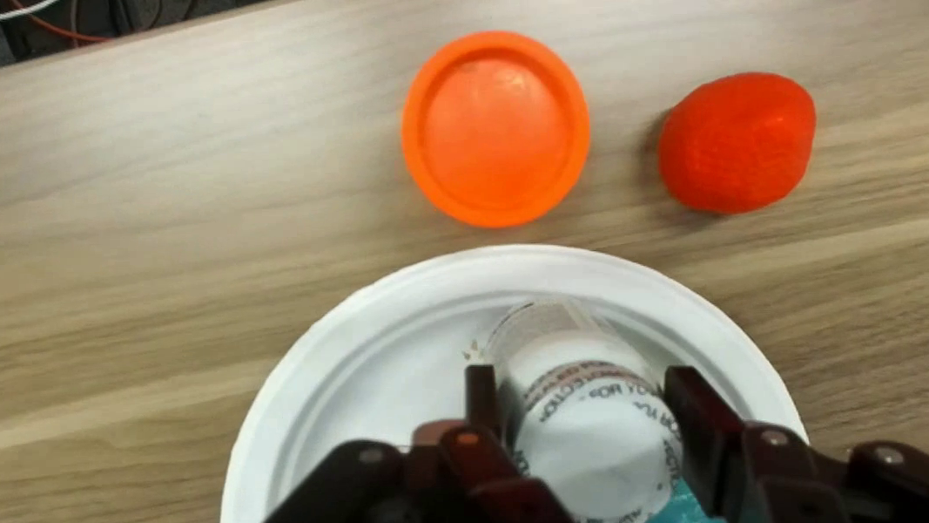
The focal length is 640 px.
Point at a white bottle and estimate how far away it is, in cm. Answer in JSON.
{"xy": [593, 425], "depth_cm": 14.3}
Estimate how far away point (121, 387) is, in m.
0.240
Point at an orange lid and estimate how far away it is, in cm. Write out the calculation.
Location: (496, 107)
Edges: (402, 129), (589, 129)
Apparent span = 589 - 402 = 187 px
Actual span ~ 5.0 cm
Depth = focal length * actual span / apparent span = 640 * 5.0 / 187 = 17.1 cm
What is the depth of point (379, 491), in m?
0.109
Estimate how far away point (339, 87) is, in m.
0.219
